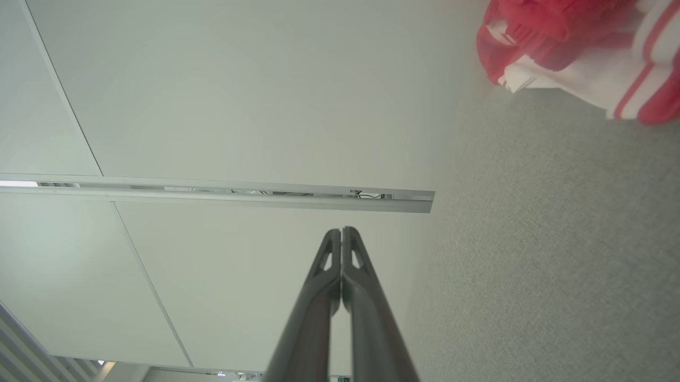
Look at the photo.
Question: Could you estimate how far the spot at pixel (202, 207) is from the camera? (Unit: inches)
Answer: 31 inches.

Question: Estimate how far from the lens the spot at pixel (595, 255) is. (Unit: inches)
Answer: 6 inches.

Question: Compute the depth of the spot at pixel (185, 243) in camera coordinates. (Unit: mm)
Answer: 845 millimetres.

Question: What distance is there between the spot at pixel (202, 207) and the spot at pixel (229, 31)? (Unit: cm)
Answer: 47 centimetres.

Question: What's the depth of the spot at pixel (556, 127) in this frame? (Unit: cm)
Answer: 18 centimetres.

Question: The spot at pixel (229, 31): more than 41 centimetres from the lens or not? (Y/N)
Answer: Y.

